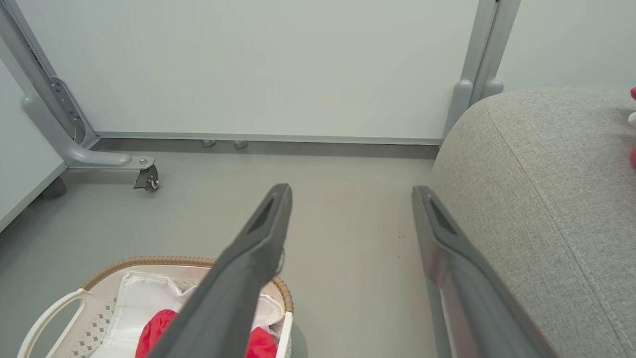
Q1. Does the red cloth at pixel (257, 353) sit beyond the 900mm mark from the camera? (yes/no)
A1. no

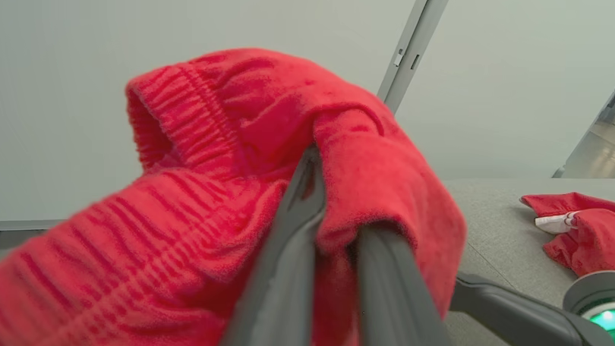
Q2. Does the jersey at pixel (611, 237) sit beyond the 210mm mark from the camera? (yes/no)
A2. yes

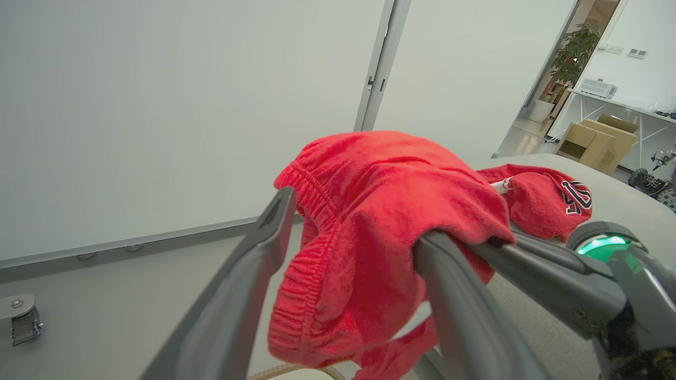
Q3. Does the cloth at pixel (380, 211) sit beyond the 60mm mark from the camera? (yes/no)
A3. yes

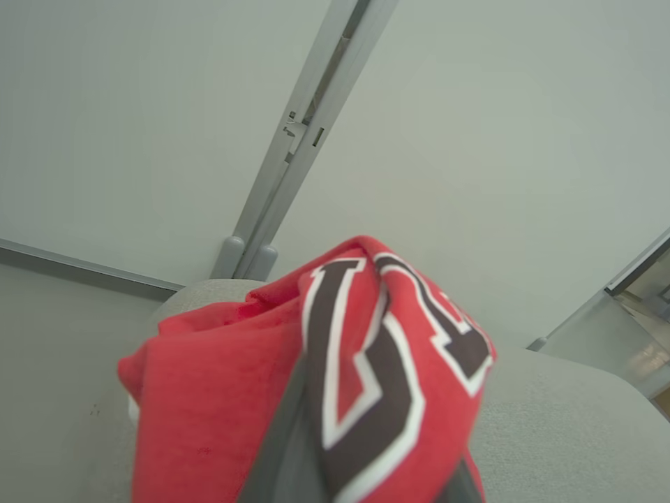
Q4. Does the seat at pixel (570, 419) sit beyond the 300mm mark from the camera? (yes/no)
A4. yes

